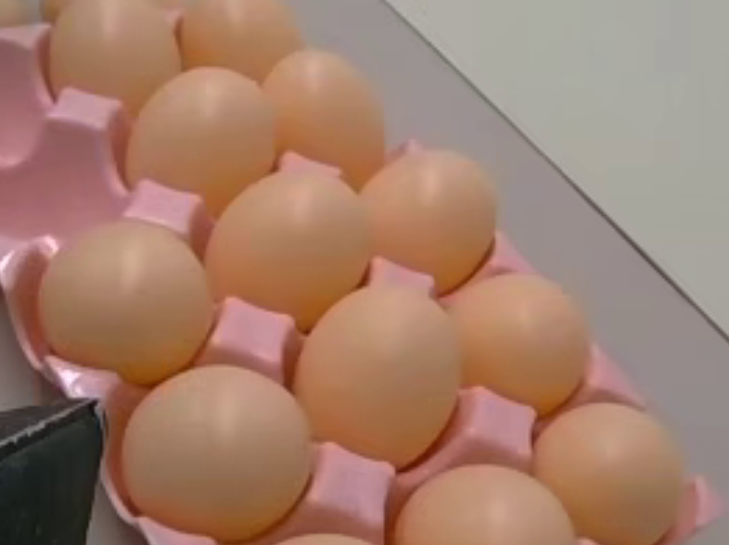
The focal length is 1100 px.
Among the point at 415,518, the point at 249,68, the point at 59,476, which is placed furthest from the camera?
the point at 249,68

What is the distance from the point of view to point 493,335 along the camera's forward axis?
277 millimetres

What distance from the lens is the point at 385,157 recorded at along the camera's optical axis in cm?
33.9

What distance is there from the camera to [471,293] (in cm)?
28.9

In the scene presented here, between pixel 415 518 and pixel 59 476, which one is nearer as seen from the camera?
pixel 59 476

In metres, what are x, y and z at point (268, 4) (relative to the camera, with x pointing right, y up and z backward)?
(-0.031, 0.087, -0.368)

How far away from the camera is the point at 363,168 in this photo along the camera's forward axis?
12.97 inches

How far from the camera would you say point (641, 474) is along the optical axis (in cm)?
25.4

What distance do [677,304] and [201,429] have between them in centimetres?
20.5

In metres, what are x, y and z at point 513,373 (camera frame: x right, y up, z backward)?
(0.037, -0.026, -0.273)

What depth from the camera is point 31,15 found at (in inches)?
14.05

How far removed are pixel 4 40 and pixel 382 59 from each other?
16.1cm

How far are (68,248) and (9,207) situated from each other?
0.178 ft

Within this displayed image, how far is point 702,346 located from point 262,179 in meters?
0.163

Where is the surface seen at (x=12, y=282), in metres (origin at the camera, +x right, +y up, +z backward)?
(-0.083, -0.003, -0.260)

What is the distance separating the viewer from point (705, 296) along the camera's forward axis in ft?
1.241

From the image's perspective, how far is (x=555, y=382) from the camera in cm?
27.5

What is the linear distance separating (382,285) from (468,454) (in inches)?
1.85

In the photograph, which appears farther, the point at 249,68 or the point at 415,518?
the point at 249,68

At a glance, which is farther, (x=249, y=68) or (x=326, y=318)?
(x=249, y=68)

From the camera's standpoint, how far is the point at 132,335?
0.246 metres

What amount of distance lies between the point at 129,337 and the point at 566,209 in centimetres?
20.2

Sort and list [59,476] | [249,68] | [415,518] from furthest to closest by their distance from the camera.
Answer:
1. [249,68]
2. [415,518]
3. [59,476]
